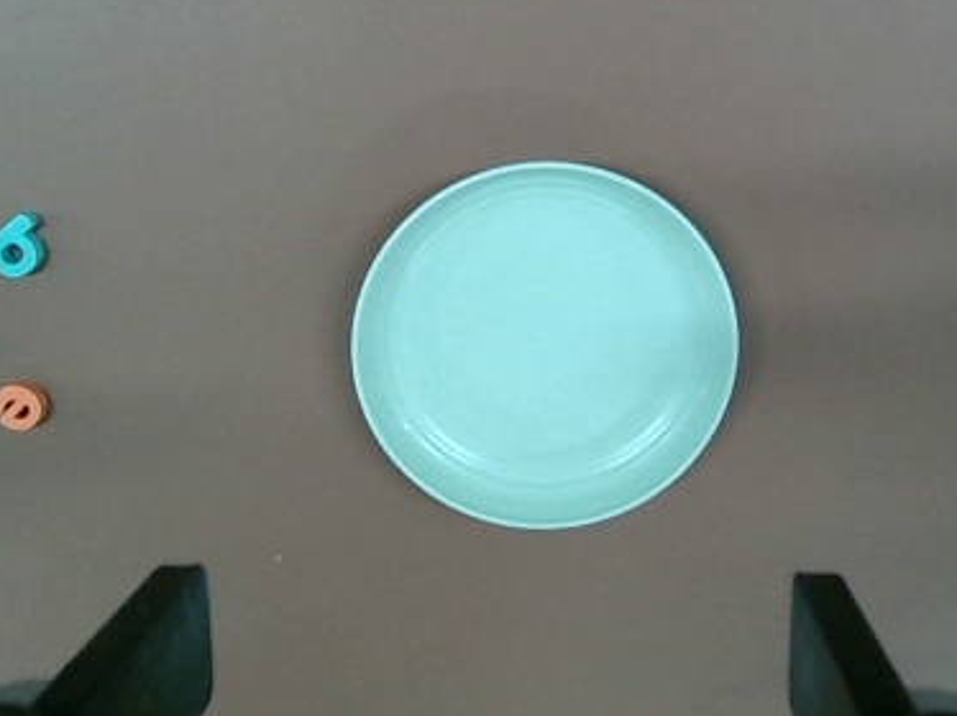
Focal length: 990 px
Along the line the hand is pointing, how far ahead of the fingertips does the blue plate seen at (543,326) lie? 36.2 cm.
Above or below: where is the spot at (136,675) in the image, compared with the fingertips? Below.
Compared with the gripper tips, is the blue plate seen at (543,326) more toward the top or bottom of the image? Top.
